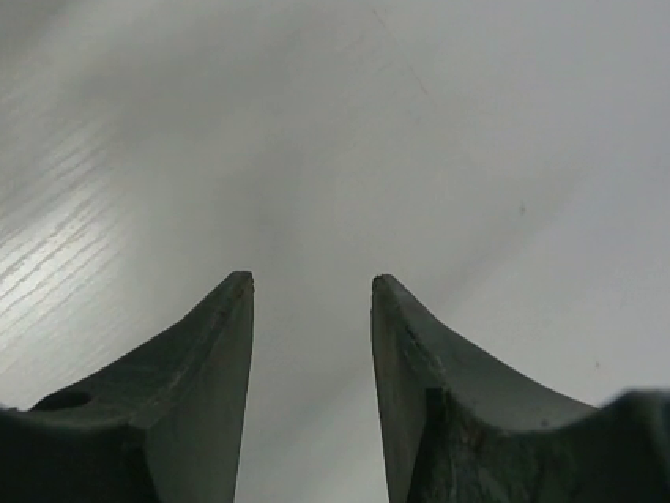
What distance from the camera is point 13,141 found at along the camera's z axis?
22.5cm

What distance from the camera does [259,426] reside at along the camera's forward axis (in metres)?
0.273

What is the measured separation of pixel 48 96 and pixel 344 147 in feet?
0.393

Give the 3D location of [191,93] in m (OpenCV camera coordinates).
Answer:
(-0.057, -0.063, 0.242)

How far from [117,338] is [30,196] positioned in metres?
0.065

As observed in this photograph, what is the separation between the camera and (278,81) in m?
0.251

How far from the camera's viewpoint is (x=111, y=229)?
0.241 metres

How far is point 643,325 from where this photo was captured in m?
0.329

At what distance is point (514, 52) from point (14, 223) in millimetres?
227

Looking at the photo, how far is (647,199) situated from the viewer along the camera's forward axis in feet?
1.042

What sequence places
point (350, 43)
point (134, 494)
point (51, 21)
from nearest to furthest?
point (134, 494) → point (51, 21) → point (350, 43)

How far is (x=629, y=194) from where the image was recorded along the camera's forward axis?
12.37 inches

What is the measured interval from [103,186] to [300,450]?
0.468 ft

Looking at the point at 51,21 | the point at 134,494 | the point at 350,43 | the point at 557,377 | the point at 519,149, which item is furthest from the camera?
the point at 557,377

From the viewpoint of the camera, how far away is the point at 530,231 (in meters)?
0.299

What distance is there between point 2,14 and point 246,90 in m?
0.094

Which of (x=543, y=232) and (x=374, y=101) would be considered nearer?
(x=374, y=101)

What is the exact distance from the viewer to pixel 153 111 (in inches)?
9.38

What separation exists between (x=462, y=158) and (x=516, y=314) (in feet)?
0.267

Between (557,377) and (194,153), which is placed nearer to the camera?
(194,153)

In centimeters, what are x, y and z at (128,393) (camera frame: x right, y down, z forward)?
(-2.6, 1.8, 7.7)

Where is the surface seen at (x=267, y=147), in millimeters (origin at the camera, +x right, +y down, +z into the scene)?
(-28, -43, 254)

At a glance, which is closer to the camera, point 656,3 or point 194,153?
point 194,153
